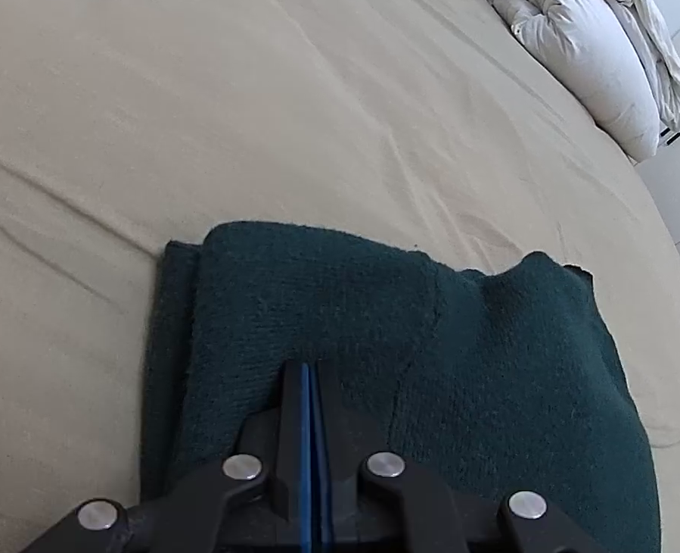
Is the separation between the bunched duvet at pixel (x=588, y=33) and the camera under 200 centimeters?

yes

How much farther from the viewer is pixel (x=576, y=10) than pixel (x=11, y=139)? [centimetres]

77.8 centimeters

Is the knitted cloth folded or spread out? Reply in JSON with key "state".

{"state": "folded"}

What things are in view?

dark green garment, beige sheet, white bedding, black gripper

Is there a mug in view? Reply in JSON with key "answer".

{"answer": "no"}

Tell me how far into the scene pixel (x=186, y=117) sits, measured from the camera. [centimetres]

18.0 centimeters

